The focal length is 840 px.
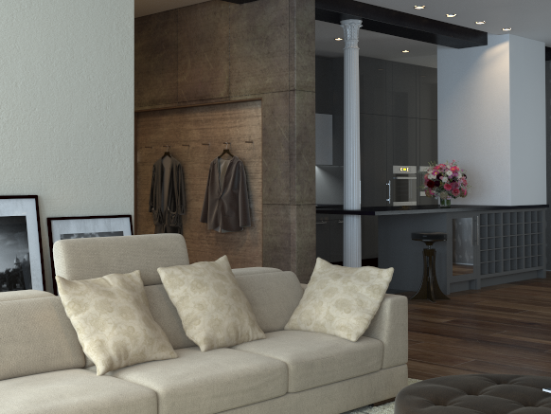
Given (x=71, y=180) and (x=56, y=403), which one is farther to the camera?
(x=71, y=180)

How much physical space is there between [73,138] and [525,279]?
6934 mm

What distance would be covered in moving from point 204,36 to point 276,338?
440 cm

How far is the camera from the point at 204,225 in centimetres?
836

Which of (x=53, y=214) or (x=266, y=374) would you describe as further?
(x=53, y=214)

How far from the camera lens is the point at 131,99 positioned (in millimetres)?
6047

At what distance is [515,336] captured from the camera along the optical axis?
6837 mm

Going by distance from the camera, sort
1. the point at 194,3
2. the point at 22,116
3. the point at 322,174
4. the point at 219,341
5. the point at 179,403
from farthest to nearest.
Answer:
the point at 322,174 > the point at 194,3 > the point at 22,116 > the point at 219,341 > the point at 179,403

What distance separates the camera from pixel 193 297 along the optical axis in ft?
13.8

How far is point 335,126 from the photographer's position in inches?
472

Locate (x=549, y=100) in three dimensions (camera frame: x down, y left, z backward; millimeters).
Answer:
(-1467, -3760, -11789)

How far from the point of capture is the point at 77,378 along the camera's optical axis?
354cm

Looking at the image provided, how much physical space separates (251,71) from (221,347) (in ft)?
13.1

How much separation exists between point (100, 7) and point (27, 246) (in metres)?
1.78

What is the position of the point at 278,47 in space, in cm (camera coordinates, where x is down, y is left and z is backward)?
(-143, -3, -749)

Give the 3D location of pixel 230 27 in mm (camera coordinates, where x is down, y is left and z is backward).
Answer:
(-1702, 427, -7902)

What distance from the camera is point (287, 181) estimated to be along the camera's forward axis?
7.46 m

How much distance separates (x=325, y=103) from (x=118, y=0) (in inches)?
245

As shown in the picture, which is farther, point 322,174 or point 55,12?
point 322,174

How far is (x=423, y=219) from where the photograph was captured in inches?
373

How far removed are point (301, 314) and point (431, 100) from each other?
8.95 metres

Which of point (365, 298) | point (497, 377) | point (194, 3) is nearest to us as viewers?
point (497, 377)

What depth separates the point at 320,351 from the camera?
4266mm
